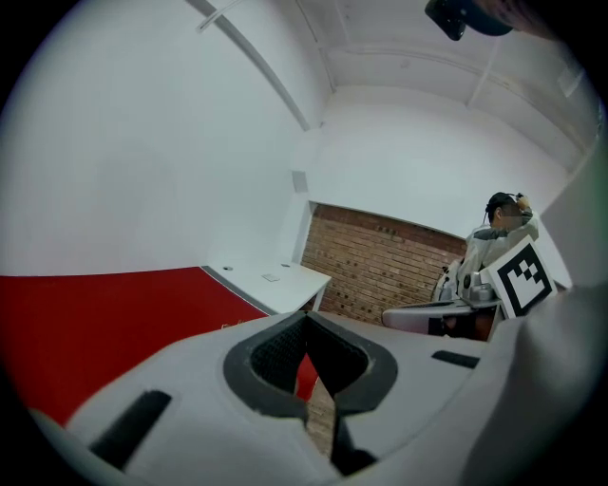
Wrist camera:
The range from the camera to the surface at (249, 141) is 0.815 m.
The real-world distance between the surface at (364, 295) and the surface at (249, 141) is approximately 1.692 m.
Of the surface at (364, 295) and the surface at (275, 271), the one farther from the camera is the surface at (364, 295).
